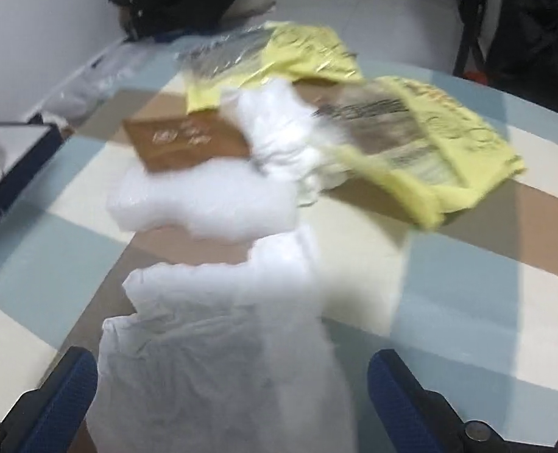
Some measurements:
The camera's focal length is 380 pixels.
- lens-to-spot at (357,122) distance: 0.179 m
- depth offset the spot at (81,89) relative to the spot at (93,206): 0.639 m
- distance camera to the spot at (358,86): 0.214 m
- depth to the spot at (285,156): 0.164 m
